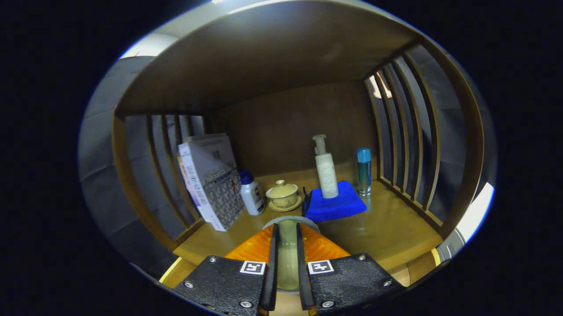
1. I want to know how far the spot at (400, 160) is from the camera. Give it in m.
About 0.270 meters
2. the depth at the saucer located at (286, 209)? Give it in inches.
About 13.0 inches
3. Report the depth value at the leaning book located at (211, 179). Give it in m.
About 0.287 meters
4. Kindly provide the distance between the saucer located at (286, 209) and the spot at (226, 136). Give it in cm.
About 27.8 centimeters
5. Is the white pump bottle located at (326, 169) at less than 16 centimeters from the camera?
No
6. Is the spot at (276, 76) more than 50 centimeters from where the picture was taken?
No
